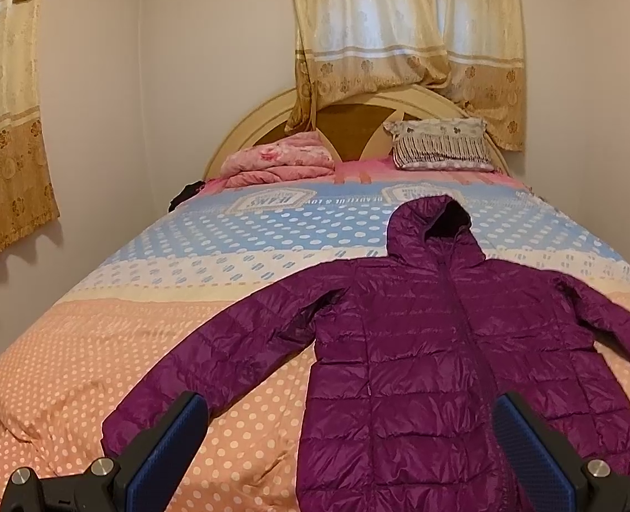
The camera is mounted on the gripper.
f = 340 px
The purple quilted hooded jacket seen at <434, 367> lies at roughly 0.40 meters from the camera.
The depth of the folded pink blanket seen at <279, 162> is 1.68 meters.
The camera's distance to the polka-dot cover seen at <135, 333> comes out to 0.58 meters.
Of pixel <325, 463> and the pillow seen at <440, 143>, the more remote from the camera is the pillow seen at <440, 143>.
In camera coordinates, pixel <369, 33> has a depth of 1.72 meters.
